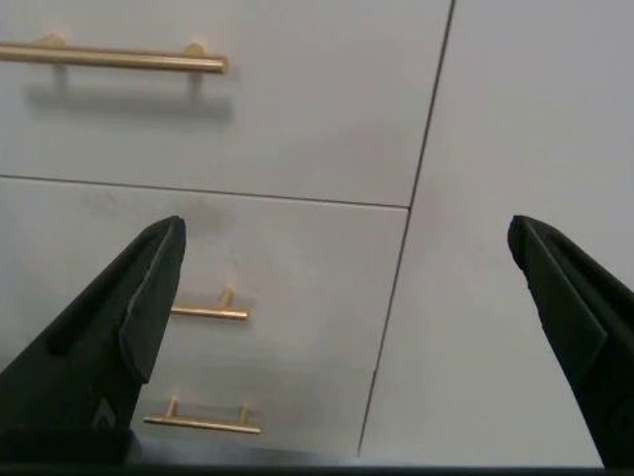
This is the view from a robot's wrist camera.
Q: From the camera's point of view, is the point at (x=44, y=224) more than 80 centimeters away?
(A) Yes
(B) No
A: (B) No
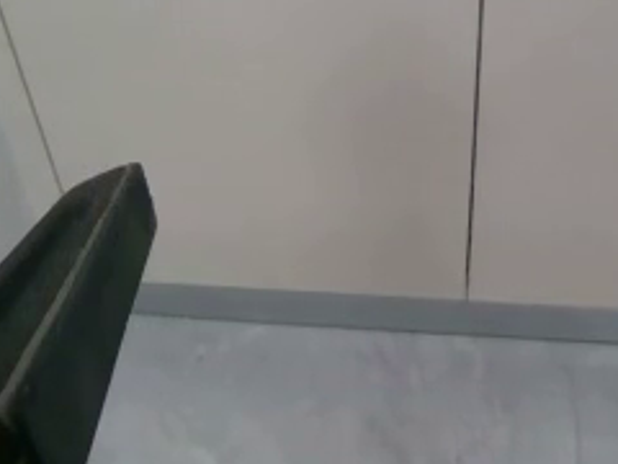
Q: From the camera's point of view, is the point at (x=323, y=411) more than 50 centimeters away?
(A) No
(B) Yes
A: (B) Yes
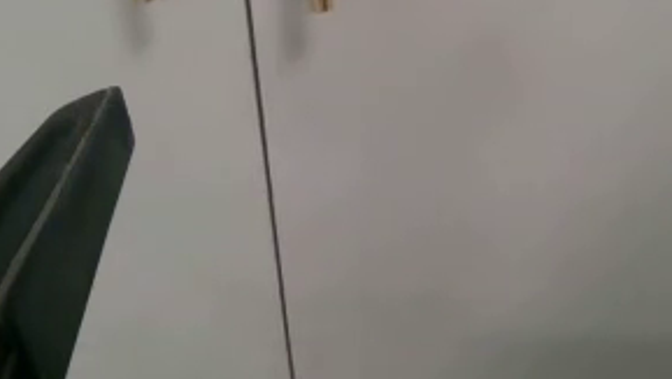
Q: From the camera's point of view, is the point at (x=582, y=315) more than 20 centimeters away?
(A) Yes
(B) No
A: (A) Yes
